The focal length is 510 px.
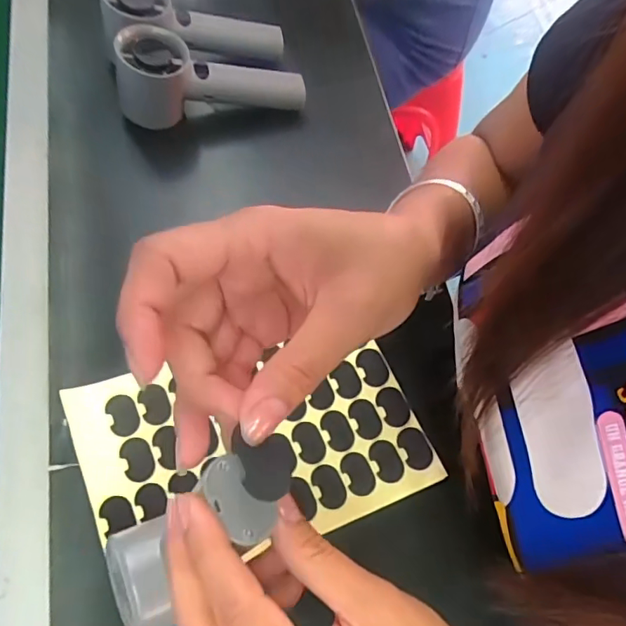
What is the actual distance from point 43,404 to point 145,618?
0.161m

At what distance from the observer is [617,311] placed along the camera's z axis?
0.208m

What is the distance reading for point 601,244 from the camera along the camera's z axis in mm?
203

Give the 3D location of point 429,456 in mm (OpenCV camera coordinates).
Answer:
(79, 99, 349)

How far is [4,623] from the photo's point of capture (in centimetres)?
27.7

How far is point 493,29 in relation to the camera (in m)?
1.661

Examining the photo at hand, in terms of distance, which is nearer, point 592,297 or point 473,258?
point 592,297

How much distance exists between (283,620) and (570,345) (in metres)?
0.161

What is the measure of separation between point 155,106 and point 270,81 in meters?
0.104

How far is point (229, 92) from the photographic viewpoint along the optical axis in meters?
0.453

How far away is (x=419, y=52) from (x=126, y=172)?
0.524 m

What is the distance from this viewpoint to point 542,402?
0.231 m

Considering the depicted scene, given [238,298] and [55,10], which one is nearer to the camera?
[238,298]

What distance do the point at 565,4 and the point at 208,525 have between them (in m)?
2.724

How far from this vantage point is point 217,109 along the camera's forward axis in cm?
47.8

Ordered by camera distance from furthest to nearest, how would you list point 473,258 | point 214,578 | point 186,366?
point 473,258 → point 186,366 → point 214,578

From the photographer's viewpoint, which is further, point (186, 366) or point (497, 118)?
point (497, 118)

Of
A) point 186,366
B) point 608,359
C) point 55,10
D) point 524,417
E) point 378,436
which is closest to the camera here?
point 186,366

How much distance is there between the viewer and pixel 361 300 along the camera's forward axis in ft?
0.589

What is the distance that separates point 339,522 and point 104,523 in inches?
5.79

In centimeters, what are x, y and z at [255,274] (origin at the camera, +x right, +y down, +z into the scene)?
(-2.1, -1.4, 18.6)

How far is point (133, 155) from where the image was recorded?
46.1 cm

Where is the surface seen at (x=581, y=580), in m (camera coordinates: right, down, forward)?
(0.105, 0.105, 0.197)
